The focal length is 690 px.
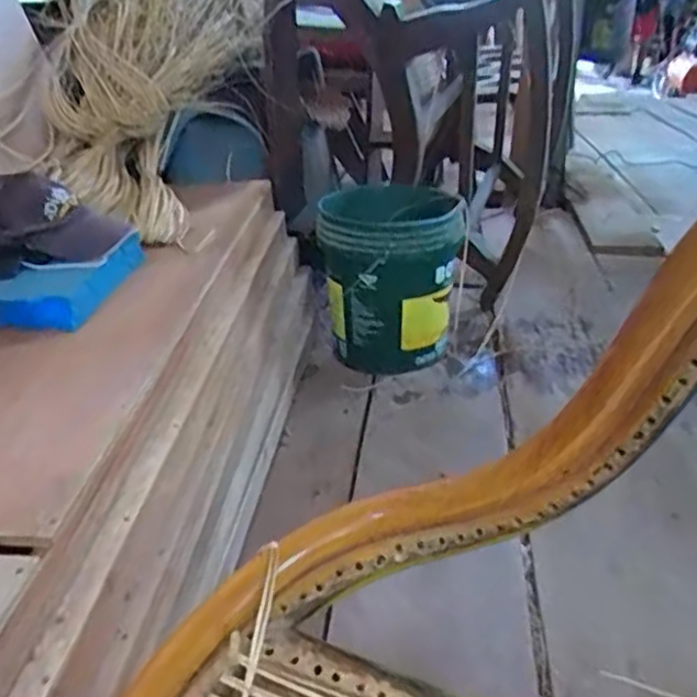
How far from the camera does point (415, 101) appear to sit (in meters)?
1.537

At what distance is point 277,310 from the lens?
1.386 metres

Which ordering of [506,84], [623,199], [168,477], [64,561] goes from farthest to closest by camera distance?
[623,199] → [506,84] → [168,477] → [64,561]

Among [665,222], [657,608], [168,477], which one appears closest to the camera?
[168,477]

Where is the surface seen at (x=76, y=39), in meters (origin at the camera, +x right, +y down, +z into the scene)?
(-0.557, -0.633, 1.405)

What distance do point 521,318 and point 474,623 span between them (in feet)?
3.648

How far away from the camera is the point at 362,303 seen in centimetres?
138.4

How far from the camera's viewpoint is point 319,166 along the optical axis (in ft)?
6.352

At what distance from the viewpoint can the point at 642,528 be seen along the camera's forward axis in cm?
102.8

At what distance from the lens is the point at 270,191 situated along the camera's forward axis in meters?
1.592

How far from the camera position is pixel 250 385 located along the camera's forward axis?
1.112 metres

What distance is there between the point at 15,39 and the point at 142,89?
26.2 cm

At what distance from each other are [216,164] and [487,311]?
2.474 ft

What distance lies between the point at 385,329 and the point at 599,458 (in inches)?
39.96

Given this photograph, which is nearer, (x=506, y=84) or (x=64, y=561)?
(x=64, y=561)

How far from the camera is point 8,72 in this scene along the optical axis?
1301 millimetres

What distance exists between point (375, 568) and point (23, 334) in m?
0.681

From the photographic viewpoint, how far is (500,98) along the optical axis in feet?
6.844

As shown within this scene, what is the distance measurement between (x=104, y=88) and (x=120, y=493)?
3.061ft

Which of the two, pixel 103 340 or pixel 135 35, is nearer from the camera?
pixel 103 340

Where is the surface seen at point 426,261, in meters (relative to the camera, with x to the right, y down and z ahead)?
(0.153, -0.172, 1.353)

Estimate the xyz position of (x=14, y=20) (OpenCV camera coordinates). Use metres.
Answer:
(-0.662, -0.651, 1.364)

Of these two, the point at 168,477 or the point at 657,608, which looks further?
the point at 657,608
